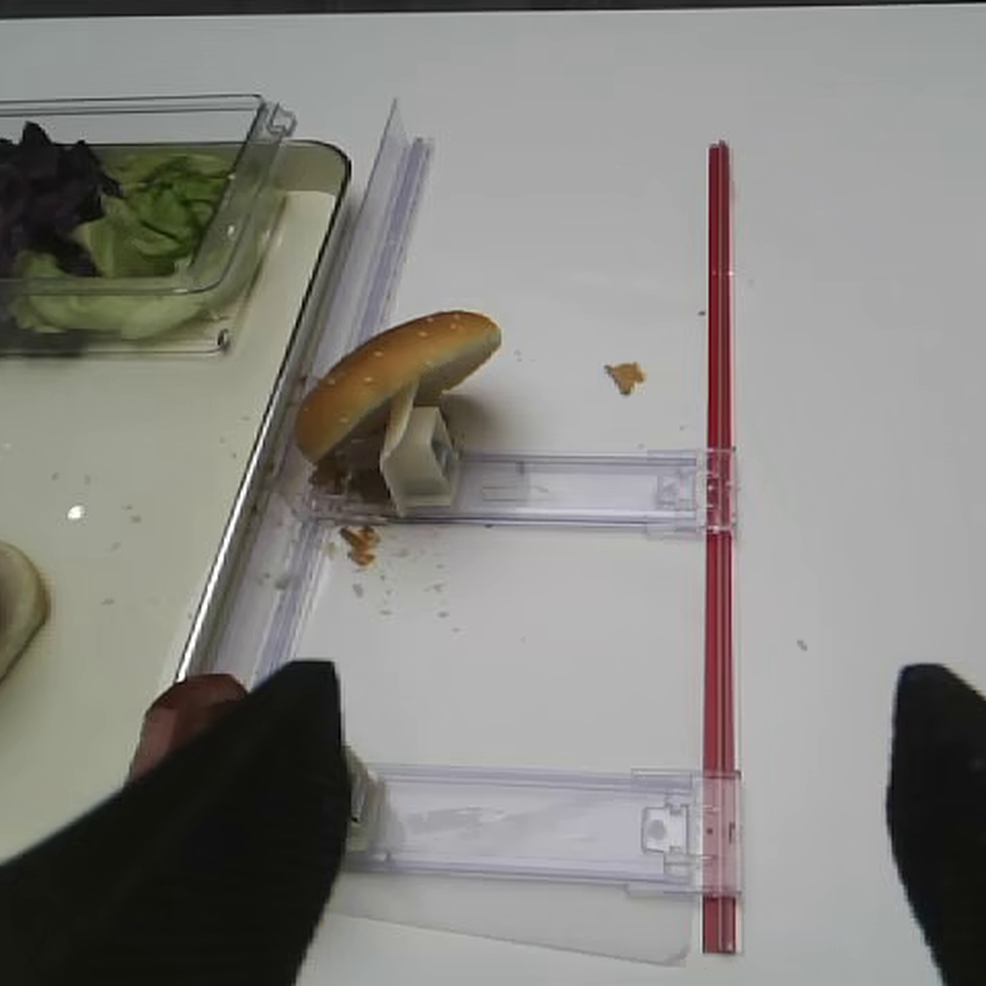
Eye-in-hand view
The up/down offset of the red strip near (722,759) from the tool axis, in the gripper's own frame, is 14.6 cm down.
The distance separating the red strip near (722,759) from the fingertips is 23.6 cm.
